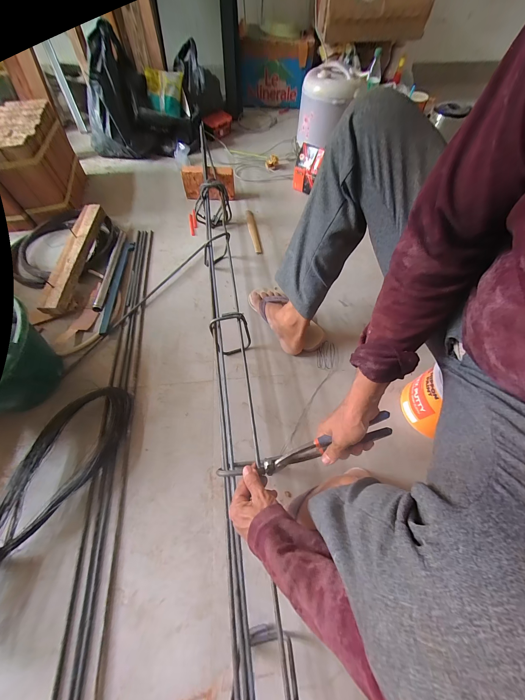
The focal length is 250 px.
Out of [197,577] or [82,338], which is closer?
[197,577]

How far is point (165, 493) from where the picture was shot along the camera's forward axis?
1.710 ft

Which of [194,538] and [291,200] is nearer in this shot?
[194,538]

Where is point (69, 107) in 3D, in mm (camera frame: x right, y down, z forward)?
(-876, -1101, 1139)

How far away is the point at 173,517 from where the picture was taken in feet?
1.65

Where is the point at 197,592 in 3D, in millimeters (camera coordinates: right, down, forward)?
(-116, 433, 447)

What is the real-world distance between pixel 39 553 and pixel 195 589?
0.30 m

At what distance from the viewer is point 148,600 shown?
443 millimetres

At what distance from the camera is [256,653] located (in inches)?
16.17

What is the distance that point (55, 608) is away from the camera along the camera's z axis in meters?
0.43

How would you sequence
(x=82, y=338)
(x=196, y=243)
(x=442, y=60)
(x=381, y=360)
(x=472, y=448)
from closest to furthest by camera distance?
(x=472, y=448) < (x=381, y=360) < (x=82, y=338) < (x=196, y=243) < (x=442, y=60)

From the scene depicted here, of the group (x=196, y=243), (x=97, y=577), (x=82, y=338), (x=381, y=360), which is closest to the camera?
(x=381, y=360)

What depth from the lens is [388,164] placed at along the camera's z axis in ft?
1.21

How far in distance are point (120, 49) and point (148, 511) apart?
4.806ft

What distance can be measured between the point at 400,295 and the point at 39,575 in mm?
768

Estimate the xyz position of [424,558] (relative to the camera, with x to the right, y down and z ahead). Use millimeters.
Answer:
(75, 97, 117)

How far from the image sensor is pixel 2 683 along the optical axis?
39.6cm

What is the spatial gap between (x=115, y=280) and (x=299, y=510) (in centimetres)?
78.1

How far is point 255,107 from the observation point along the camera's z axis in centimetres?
130.8

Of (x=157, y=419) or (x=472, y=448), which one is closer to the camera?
(x=472, y=448)

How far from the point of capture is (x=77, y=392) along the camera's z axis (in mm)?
624

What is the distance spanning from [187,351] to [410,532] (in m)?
0.61

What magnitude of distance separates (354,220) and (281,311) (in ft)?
0.82
